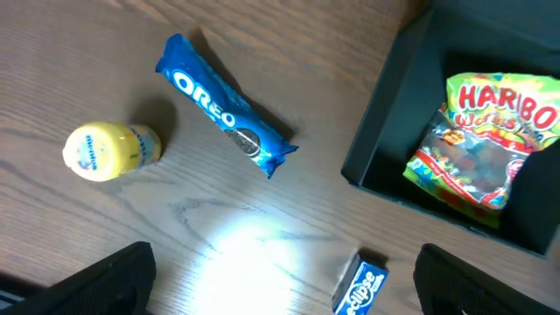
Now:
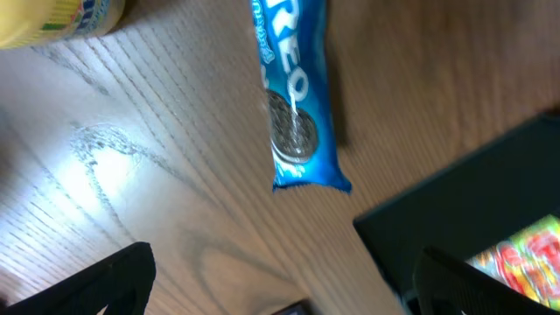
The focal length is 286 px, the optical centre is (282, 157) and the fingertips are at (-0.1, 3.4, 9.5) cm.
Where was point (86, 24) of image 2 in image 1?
[145, 152]
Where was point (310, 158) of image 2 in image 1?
[260, 147]
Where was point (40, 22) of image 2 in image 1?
[128, 155]
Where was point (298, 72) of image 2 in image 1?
[224, 114]
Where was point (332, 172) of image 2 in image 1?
[279, 147]
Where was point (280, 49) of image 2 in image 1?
[211, 111]
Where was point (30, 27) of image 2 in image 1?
[126, 159]
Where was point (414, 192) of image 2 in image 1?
[361, 131]
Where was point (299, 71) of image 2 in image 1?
[224, 113]
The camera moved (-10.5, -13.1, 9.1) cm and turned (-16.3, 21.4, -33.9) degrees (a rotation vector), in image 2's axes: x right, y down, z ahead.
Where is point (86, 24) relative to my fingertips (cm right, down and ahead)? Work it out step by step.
Same point in image 1: (145, 152)
Lens distortion: small
Without the rotation = (145, 152) rotated by (16.3, -21.4, 33.9) degrees = (27, -95)
Disparity in y = -95 - 24 = -119 px
Pixels from centre = -95 - 157 = -252 px
Depth = (focal length * move down - pixels from centre * move ahead) / disparity = (286 * (-13.1) - (-252) * 9.1) / (-119) = (-3746.6 - (-2293.2)) / (-119) = -1453.4 / (-119) = 12.2 cm
Right of the camera: about -8.5 cm
Down from the camera: about -5.9 cm
From the fingertips = (right, down, depth) - fingertips = (-8.5, -5.9, 12.2) - (-0.1, 3.4, 9.5) = (-8.4, -9.3, 2.7) cm
If I closed now, would that point be between the fingertips? no
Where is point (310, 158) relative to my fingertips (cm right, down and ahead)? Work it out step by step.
Same point in image 1: (260, 147)
Lens distortion: small
Without the rotation = (260, 147) rotated by (16.3, -21.4, 33.9) degrees = (183, 14)
Disparity in y = 14 - 158 = -144 px
Pixels from centre = 14 - 157 = -143 px
Depth = (focal length * move down - pixels from centre * move ahead) / disparity = (286 * (-13.1) - (-143) * 9.1) / (-144) = (-3746.6 - (-1301.3)) / (-144) = -2445.3 / (-144) = 17.0 cm
Right of the camera = (x - centre x) * depth / focal length = (310 - 282) * 17.0 / 286 = 1.7 cm
Down from the camera = (y - centre y) * depth / focal length = (158 - 157) * 17.0 / 286 = 0.1 cm
From the fingertips = (right, down, depth) - fingertips = (1.7, 0.1, 17.0) - (-0.1, 3.4, 9.5) = (1.8, -3.3, 7.5) cm
If I closed now, would that point be between the fingertips? no
